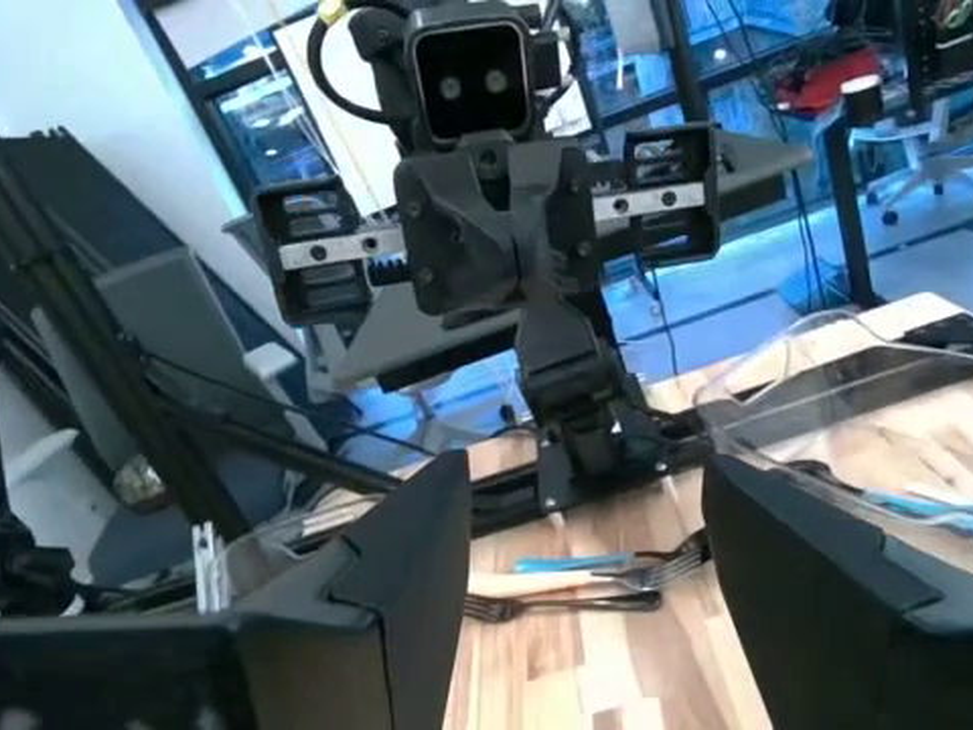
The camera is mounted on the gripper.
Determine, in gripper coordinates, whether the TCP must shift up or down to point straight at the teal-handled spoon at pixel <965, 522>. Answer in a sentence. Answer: Go down.
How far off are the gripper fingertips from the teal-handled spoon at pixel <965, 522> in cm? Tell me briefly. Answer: 42.4 centimetres, roughly.
